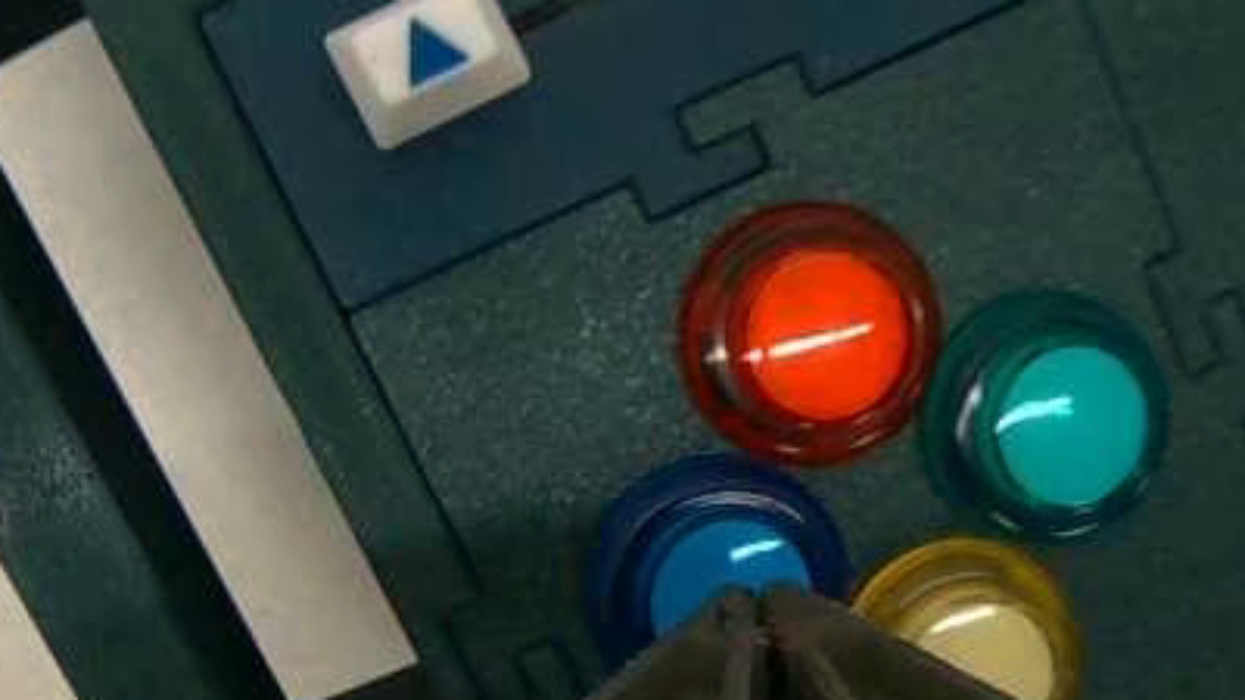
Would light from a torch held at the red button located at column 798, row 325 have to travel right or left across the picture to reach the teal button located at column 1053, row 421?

Right

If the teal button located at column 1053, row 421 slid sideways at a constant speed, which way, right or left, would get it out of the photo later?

Left

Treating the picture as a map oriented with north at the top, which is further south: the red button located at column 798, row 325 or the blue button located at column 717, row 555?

The blue button

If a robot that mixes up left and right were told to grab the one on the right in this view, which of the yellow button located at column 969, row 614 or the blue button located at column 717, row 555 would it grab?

The blue button

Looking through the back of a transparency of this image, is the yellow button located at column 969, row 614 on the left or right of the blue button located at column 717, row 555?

Left

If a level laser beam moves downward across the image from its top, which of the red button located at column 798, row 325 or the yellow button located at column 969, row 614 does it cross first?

The red button

